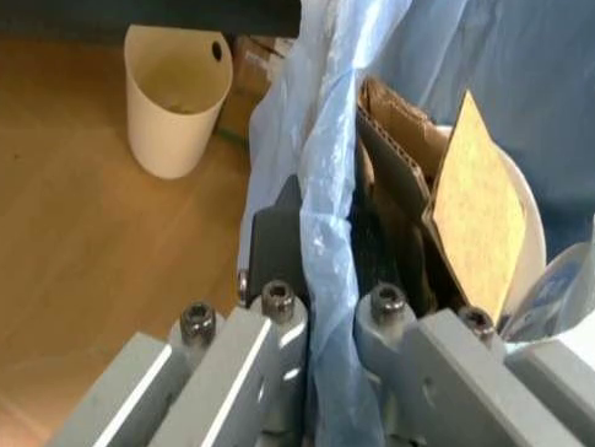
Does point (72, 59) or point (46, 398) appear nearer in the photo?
point (46, 398)

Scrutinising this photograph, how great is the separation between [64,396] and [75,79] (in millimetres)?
568

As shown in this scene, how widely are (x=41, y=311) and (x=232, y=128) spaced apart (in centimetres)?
54.0

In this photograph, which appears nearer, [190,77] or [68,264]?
[68,264]

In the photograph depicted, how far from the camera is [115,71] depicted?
1.00 metres

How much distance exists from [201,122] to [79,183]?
1.060 ft

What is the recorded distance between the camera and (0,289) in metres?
0.76

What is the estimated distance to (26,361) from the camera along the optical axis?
743 millimetres

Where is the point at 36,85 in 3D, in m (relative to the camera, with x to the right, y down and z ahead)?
(-0.629, -0.249, 0.906)

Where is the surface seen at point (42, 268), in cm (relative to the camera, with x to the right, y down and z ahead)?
(-53.2, 7.0, 80.0)

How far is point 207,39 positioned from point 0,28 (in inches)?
20.04

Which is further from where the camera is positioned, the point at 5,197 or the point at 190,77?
the point at 190,77

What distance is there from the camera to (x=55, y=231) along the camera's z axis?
2.728 ft

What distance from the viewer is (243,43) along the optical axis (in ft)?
3.08

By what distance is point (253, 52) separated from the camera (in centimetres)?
95.3

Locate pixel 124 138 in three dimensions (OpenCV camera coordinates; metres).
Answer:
(-0.430, -0.159, 0.957)

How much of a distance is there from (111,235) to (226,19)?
763 millimetres

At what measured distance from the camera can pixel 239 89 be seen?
0.95m

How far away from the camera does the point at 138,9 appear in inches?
7.95

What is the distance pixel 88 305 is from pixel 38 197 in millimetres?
216

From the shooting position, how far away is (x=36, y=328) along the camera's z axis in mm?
765
